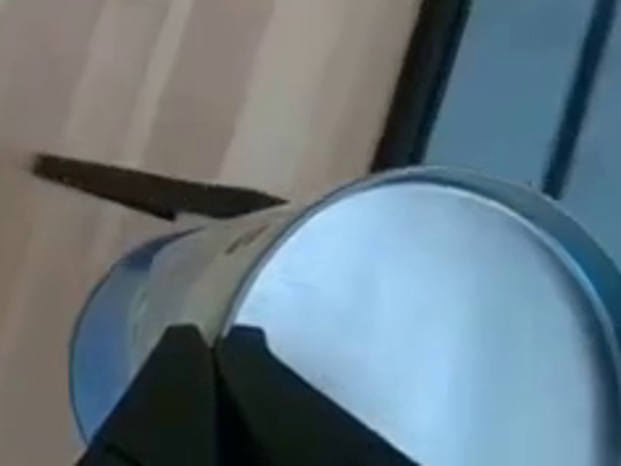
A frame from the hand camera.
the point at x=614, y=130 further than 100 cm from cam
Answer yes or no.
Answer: yes
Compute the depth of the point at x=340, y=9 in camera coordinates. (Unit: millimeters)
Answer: Its depth is about 499 mm.
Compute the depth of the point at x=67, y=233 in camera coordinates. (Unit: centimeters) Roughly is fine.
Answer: Somewhere near 41 cm.
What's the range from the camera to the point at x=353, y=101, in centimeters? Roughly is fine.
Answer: The point at x=353, y=101 sits about 51 cm away.
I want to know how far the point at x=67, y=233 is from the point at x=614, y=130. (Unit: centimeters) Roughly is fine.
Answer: Best guess: 183 cm.
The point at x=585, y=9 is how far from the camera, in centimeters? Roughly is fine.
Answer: Close to 195 cm.
